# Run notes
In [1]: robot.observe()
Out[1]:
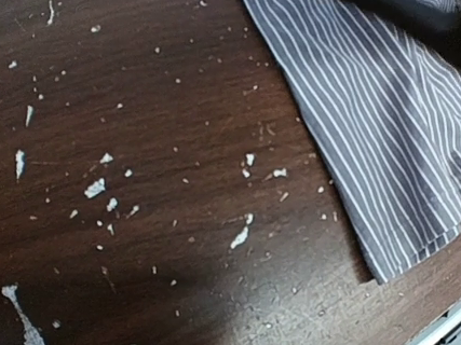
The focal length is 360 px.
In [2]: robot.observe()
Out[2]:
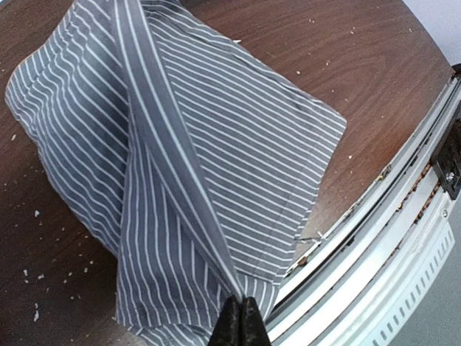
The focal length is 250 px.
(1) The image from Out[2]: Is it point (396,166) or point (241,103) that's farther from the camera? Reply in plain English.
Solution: My answer is point (396,166).
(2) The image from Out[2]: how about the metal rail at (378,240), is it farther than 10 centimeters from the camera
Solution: yes
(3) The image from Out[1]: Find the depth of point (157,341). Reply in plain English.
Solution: Its depth is about 14.1 centimeters.
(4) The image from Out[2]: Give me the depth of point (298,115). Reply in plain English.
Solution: Maybe 20.3 centimeters.
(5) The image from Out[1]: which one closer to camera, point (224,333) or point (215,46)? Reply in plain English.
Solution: point (224,333)
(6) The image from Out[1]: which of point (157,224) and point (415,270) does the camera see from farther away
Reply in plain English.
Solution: Point (415,270) is deeper.
